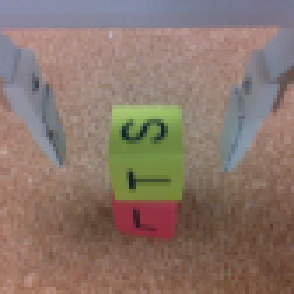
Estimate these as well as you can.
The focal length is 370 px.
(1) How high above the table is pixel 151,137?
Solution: about 7.1 centimetres
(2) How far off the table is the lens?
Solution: about 20.2 centimetres
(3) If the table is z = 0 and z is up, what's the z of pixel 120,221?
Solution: about 1.5 centimetres
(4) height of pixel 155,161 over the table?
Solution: about 6.7 centimetres
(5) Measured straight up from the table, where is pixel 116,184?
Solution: about 5.1 centimetres
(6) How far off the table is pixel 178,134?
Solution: about 7.1 centimetres
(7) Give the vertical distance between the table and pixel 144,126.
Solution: about 7.1 centimetres
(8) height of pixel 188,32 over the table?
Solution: about 0.0 centimetres
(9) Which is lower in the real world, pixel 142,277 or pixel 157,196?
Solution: pixel 142,277
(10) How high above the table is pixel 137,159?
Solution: about 6.9 centimetres
